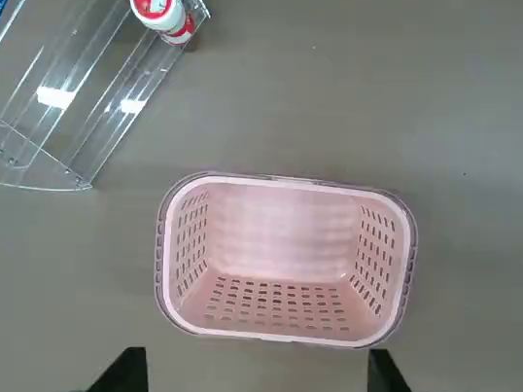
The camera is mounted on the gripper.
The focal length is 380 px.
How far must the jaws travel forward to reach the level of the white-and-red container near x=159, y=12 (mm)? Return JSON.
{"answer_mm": 304}

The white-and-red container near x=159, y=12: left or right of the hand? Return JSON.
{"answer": "left"}

